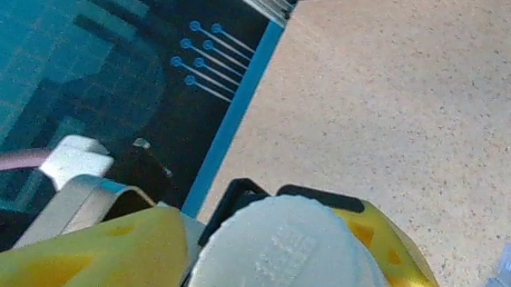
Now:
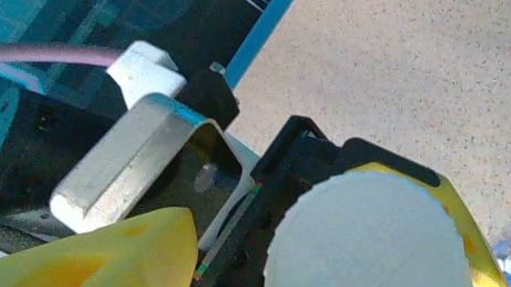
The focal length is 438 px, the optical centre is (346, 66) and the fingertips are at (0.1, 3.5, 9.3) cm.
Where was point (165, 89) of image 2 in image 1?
[93, 171]
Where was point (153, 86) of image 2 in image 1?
[81, 170]
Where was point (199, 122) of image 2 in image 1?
[121, 190]
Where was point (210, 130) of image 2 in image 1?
[134, 197]
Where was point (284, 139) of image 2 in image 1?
[227, 203]
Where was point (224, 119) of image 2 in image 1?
[151, 187]
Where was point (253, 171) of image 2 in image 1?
[200, 240]
